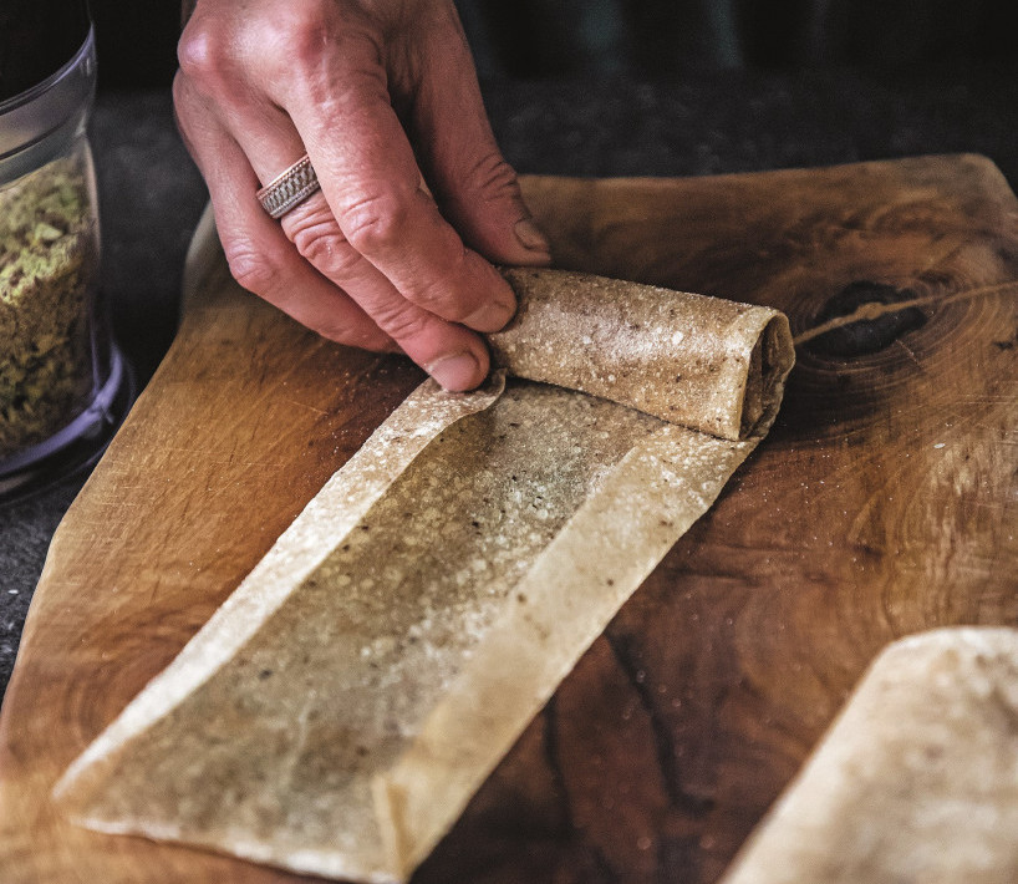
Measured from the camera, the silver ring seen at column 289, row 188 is 492mm away.
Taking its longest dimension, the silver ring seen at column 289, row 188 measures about 20mm.
